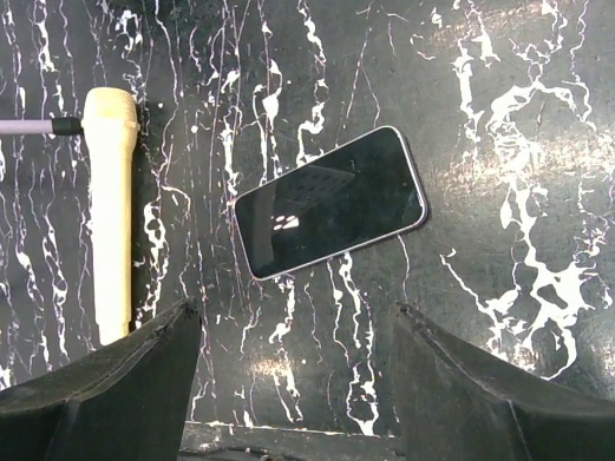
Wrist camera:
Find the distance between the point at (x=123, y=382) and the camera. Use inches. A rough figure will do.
3 inches
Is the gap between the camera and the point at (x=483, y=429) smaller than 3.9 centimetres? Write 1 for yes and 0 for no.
0
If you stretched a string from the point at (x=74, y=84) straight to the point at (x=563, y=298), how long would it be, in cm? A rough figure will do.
49 centimetres
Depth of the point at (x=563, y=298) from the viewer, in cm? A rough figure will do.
27 centimetres
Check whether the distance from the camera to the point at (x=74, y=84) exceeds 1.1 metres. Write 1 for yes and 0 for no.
0
